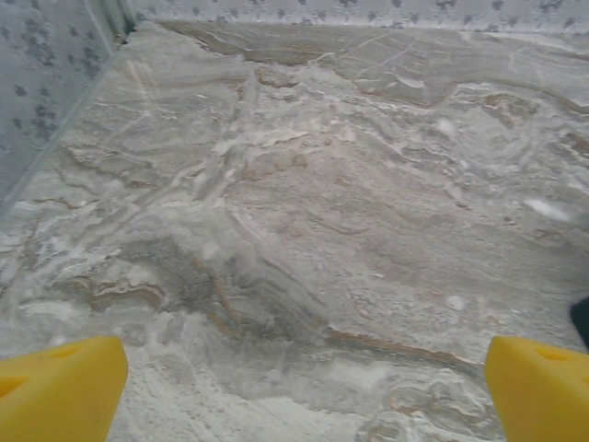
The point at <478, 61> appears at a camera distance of 0.380 meters.
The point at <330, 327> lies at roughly 0.234 meters from the camera.
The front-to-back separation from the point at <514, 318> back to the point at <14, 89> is 0.136 meters.
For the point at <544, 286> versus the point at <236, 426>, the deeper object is the point at <544, 286>.
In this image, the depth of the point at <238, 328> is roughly 0.235 meters.
